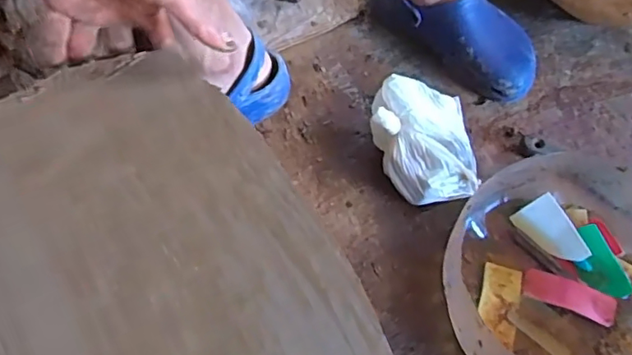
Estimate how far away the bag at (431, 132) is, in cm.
66.0
